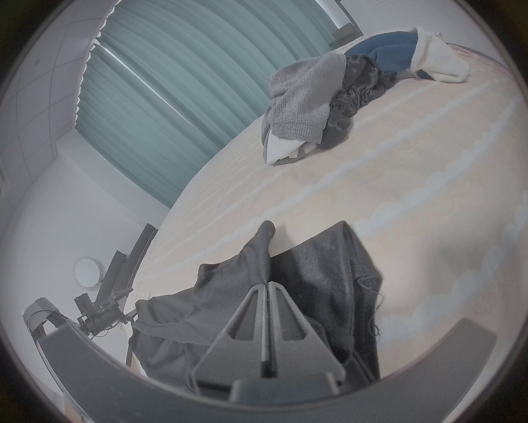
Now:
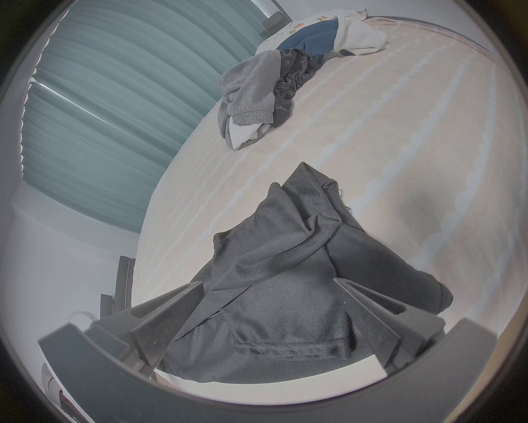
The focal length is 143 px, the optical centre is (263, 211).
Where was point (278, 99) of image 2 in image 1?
[334, 114]
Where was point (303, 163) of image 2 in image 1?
[343, 224]
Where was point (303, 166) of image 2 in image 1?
[342, 228]
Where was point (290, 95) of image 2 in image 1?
[351, 112]
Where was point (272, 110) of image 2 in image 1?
[323, 126]
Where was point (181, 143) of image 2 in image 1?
[231, 139]
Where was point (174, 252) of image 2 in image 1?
[180, 250]
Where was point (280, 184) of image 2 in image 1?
[302, 238]
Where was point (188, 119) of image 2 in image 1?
[243, 116]
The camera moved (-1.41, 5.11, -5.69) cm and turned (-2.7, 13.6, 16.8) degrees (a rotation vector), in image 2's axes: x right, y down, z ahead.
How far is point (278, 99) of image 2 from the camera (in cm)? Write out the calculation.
In image 1: (334, 114)
Lens distortion: too large to triangulate
Depth ≈ 23.2 cm
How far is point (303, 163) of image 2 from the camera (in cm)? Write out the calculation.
In image 1: (343, 224)
Lens distortion: too large to triangulate
Depth ≈ 17.5 cm
